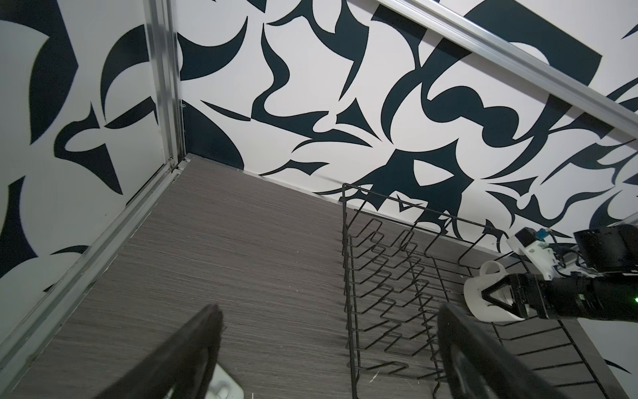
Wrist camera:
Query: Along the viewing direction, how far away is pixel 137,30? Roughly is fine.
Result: 0.35 meters.
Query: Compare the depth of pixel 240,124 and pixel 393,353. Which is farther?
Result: Pixel 240,124.
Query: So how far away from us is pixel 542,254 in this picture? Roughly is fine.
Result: 0.41 meters.
